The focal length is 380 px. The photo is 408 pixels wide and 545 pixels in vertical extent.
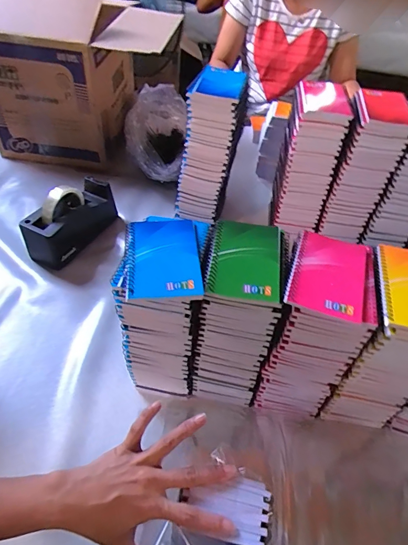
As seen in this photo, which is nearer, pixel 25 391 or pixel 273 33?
pixel 25 391

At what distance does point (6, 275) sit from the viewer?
712 mm

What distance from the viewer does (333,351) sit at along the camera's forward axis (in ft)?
1.476

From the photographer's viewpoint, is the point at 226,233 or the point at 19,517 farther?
the point at 226,233

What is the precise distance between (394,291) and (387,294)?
0.40 inches

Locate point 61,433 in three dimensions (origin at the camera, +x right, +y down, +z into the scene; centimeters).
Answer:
(-20.1, 22.7, 53.5)

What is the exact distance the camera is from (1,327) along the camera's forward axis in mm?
636

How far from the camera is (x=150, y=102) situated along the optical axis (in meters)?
0.922

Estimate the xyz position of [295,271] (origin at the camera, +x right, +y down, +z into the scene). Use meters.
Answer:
(0.106, -0.001, 0.446)

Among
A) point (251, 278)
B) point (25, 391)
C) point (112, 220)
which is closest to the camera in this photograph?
point (251, 278)

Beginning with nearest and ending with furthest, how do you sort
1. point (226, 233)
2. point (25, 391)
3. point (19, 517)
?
point (19, 517) < point (226, 233) < point (25, 391)

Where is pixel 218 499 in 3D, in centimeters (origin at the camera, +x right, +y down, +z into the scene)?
(1.4, 22.8, 38.1)

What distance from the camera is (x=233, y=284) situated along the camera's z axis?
426mm

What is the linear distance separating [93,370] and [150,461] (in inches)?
10.06

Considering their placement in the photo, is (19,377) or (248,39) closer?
(19,377)

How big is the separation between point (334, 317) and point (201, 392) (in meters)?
0.251

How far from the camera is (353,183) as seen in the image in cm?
72.8

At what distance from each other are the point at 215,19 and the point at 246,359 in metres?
1.983

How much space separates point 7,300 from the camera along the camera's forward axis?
67.3 centimetres

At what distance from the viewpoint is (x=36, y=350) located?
2.008 ft

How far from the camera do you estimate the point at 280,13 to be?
1.116m

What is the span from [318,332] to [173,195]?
548 mm

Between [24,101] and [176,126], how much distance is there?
1.112 ft
